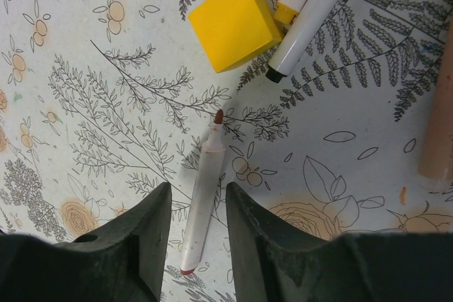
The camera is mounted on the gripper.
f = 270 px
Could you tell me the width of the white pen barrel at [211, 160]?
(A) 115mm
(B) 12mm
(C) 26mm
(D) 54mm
(B) 12mm
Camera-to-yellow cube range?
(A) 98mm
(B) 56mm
(A) 98mm
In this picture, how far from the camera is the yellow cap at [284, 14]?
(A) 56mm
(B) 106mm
(B) 106mm
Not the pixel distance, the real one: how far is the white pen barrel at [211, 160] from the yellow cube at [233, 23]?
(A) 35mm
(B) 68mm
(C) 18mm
(B) 68mm
